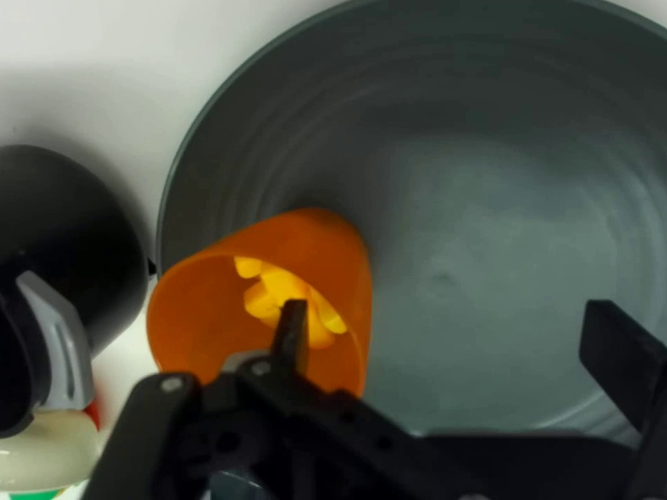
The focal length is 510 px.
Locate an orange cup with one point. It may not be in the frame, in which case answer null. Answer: 333,260
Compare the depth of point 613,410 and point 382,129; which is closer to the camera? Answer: point 382,129
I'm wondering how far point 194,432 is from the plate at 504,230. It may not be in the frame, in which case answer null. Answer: about 0.158 metres
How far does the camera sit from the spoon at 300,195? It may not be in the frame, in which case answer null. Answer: null
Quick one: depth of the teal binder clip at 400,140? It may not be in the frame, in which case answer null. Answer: null
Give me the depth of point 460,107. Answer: about 0.196 metres
